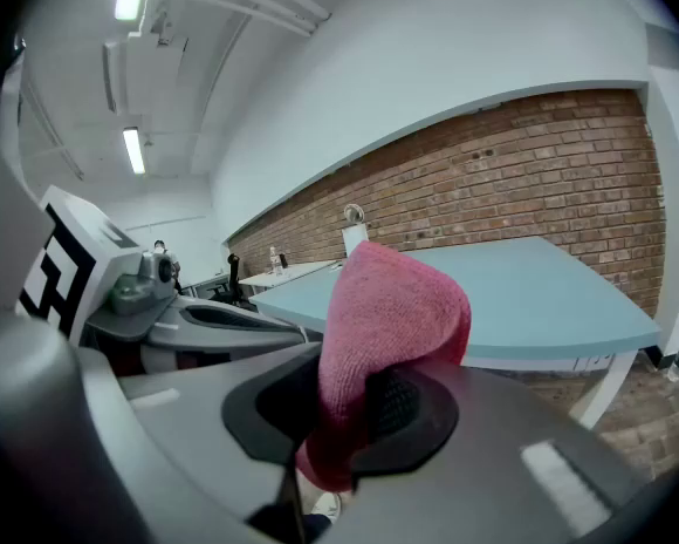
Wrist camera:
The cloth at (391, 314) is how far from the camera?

That's 3.3 inches.

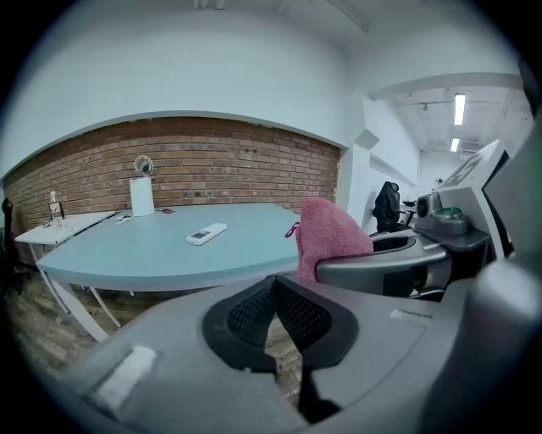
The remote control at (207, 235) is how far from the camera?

That's 15.0 inches.

